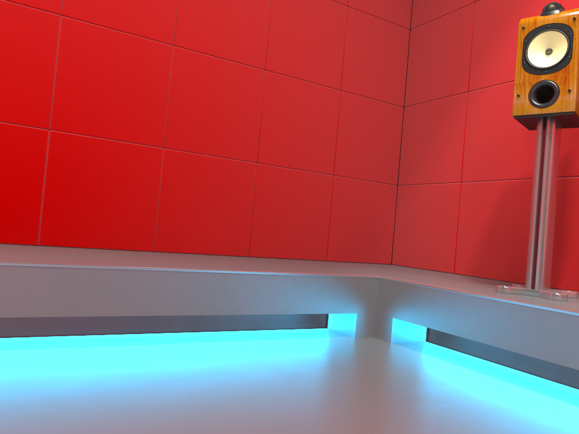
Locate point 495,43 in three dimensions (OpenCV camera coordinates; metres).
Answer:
(1.08, -0.91, 2.62)

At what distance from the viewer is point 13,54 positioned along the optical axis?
2.08m

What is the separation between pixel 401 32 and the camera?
10.4 feet

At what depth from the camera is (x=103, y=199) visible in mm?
2272

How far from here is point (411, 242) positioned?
301cm

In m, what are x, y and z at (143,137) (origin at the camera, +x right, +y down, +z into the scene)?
(-0.68, -0.37, 2.36)

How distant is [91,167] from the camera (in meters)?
2.24

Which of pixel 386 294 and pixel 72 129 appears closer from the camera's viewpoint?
pixel 386 294

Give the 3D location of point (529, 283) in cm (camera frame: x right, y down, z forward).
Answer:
(86, 24, 179)

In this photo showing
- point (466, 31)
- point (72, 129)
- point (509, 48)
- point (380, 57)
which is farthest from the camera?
point (380, 57)

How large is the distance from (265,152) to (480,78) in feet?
4.00

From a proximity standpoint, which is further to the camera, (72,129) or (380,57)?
(380,57)

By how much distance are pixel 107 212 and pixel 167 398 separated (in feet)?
4.37

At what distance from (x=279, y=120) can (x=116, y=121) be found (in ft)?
2.81

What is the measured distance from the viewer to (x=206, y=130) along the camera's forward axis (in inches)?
99.0

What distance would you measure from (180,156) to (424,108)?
4.95 feet

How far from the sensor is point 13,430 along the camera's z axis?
914mm

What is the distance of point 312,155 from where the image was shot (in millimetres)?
2839

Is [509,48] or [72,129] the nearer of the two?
[72,129]

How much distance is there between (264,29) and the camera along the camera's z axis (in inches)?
105

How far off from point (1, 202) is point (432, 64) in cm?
240

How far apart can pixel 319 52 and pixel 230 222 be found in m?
1.10

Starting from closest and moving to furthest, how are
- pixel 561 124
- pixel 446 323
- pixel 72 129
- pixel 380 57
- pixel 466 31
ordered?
1. pixel 446 323
2. pixel 561 124
3. pixel 72 129
4. pixel 466 31
5. pixel 380 57
